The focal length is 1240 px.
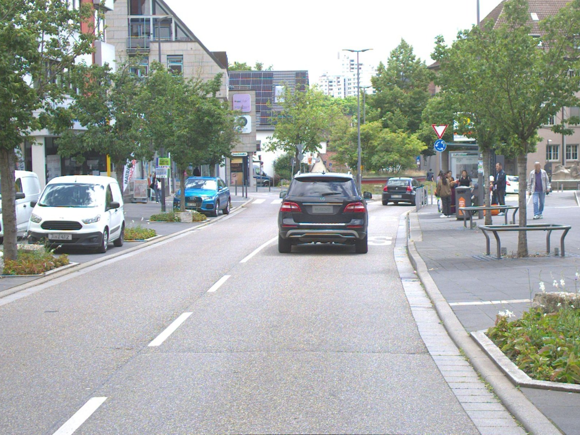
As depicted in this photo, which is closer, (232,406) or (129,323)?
(232,406)

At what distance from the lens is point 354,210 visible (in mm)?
25372

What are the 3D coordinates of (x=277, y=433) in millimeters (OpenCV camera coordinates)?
(-76, 1355, 7851)

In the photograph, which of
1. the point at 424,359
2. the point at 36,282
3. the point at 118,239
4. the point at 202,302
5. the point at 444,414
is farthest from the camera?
the point at 118,239

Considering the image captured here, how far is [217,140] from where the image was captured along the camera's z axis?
152ft

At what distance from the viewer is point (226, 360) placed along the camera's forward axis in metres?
11.0

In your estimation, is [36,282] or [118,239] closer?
[36,282]

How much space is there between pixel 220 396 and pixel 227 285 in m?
9.77

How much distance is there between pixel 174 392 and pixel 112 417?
3.41 feet

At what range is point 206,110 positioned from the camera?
150 ft

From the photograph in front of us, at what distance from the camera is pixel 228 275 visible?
20983mm

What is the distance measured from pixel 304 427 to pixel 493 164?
1248 inches

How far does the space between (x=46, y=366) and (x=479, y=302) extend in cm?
665

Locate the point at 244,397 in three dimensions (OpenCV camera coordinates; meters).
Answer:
(-0.34, 1.33, 9.22)

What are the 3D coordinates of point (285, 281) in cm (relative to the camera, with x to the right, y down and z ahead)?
(-7, 100, 1951)

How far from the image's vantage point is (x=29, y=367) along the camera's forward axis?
1089 cm

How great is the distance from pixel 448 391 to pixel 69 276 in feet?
42.7

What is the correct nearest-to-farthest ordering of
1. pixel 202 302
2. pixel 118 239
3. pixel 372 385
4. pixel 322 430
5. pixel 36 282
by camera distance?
pixel 322 430, pixel 372 385, pixel 202 302, pixel 36 282, pixel 118 239

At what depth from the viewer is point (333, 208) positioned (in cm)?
2556

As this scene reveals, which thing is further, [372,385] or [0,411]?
[372,385]

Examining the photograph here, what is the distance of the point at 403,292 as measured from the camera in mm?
17607

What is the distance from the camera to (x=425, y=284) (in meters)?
18.7

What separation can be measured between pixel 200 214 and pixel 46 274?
24.7 metres
